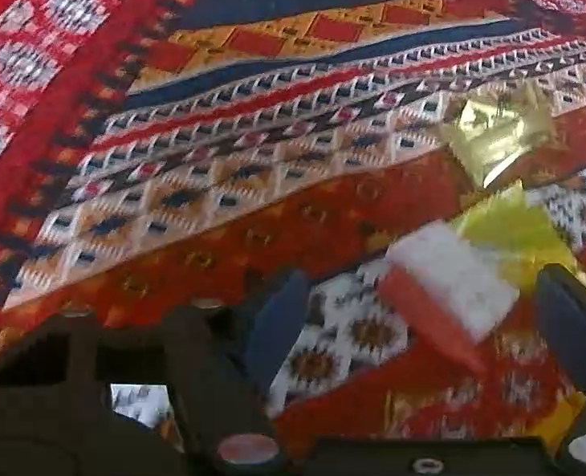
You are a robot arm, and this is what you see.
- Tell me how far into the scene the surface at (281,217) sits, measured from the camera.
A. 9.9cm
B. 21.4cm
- B. 21.4cm
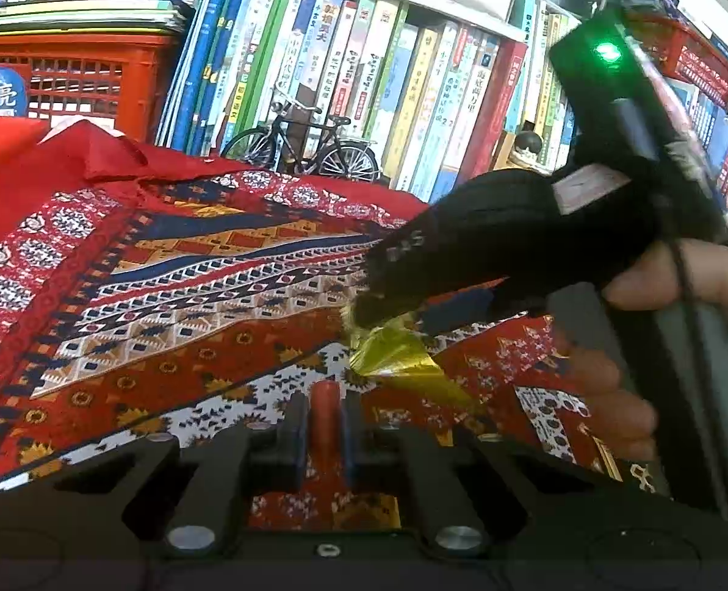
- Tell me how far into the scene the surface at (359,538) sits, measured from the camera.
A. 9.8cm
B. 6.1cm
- B. 6.1cm
